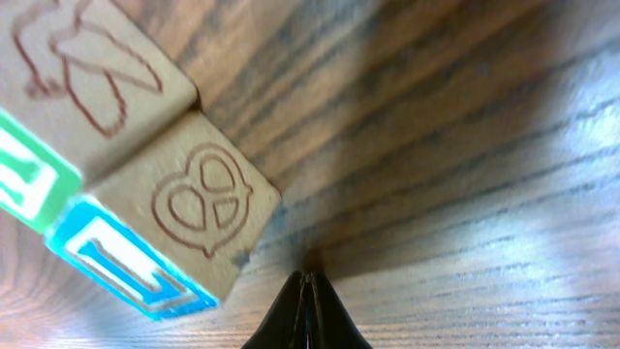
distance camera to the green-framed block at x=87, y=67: 5 centimetres
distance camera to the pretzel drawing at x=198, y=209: 6 centimetres
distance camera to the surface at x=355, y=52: 5 centimetres
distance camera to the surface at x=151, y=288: 6 centimetres
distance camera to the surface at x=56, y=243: 6 centimetres
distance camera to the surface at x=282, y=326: 6 centimetres
